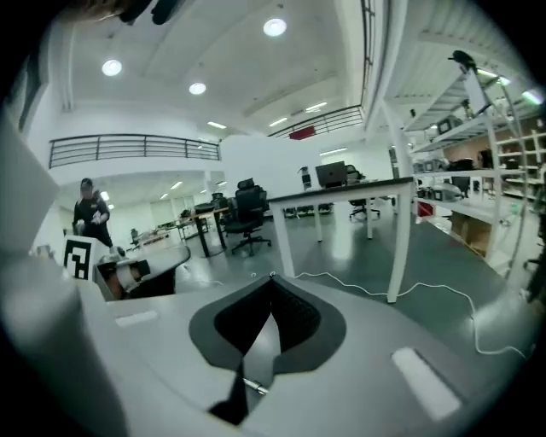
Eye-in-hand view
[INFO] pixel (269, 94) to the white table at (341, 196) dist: 6.80m
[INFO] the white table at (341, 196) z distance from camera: 0.58m
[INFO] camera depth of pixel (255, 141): 3.97m
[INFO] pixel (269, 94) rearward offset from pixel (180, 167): 0.99m
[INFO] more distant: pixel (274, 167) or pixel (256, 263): pixel (274, 167)
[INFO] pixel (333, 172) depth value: 1.17m
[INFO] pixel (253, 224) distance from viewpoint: 1.76m
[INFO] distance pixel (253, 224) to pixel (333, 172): 1.18m
